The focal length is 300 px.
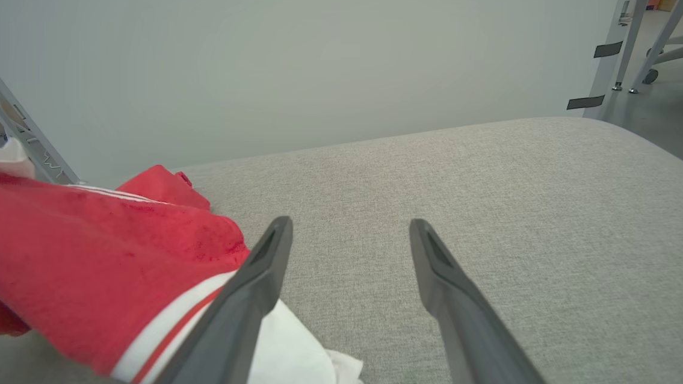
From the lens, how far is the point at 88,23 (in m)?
0.51

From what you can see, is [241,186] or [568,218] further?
[241,186]

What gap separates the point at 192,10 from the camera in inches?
19.39

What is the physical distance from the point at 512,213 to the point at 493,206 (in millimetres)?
15

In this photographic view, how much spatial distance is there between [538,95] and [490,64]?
11.9 centimetres

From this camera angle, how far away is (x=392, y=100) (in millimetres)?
571

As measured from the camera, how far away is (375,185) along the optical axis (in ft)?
0.97

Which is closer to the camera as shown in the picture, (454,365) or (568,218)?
(454,365)

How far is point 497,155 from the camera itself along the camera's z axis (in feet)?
1.03

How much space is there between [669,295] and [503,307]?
0.321ft

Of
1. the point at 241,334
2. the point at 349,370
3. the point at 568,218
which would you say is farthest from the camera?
the point at 568,218

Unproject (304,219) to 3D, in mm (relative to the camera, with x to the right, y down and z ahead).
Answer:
(-34, 26, 267)

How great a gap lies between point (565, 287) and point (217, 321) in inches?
8.06

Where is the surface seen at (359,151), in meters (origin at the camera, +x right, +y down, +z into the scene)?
(0.023, -0.051, 0.377)

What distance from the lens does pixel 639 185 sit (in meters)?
0.25

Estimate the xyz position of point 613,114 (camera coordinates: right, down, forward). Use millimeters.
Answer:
(1130, -322, 1198)

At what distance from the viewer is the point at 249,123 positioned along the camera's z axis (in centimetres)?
61.4

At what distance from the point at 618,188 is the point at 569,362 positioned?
0.602 ft

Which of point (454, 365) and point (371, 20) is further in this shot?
point (371, 20)

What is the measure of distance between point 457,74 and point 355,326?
1.661 ft

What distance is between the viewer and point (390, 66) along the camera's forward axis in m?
0.53

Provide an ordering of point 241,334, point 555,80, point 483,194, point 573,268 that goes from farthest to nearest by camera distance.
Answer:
point 555,80
point 483,194
point 573,268
point 241,334

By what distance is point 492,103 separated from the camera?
56.5 cm
